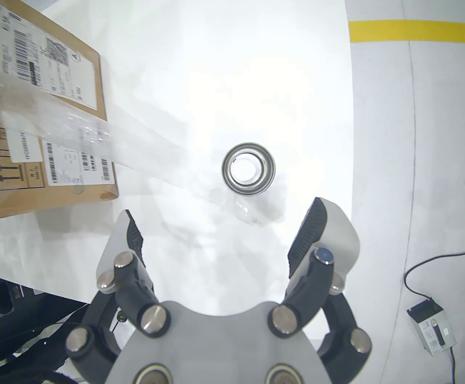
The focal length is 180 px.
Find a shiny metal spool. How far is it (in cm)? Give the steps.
Position in the image: (263, 176)
Edges: (229, 150), (267, 188)
Span in pixels = √((267 − 229)² + (188 − 150)²) = 54 px
Real span ≈ 4.4 cm
Depth = focal length × real span / span in pixels = 180 × 4.4 / 54 = 14.7 cm
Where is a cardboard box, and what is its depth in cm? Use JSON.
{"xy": [41, 175], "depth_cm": 18.0}
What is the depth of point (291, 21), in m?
0.201
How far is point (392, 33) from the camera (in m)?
0.645
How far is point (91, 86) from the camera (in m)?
0.238
